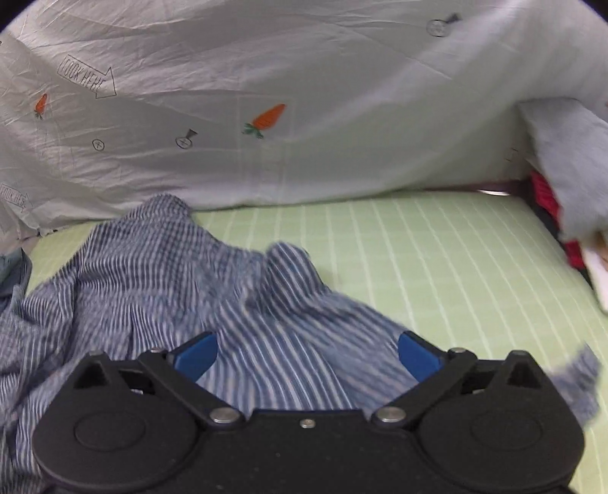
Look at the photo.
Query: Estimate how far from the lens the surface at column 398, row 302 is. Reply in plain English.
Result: The estimated depth of the surface at column 398, row 302 from the camera is 286mm.
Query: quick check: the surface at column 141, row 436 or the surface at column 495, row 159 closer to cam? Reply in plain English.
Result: Between the surface at column 141, row 436 and the surface at column 495, row 159, the one closer to the camera is the surface at column 141, row 436.
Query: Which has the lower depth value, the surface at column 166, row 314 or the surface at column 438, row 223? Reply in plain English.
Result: Comparing how far the surface at column 166, row 314 and the surface at column 438, row 223 are from the camera, the nearer is the surface at column 166, row 314.
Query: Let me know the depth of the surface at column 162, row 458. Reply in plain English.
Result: From the viewpoint of this photo, the surface at column 162, row 458 is 39mm away.
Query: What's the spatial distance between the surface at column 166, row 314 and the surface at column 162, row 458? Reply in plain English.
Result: The distance from the surface at column 166, row 314 to the surface at column 162, row 458 is 269mm.
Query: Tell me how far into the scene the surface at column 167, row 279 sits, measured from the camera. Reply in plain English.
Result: The camera sees the surface at column 167, row 279 at a depth of 305mm.
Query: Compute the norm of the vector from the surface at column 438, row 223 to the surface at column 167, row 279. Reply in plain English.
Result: Measured in 3D, the distance from the surface at column 438, row 223 to the surface at column 167, row 279 is 375mm.
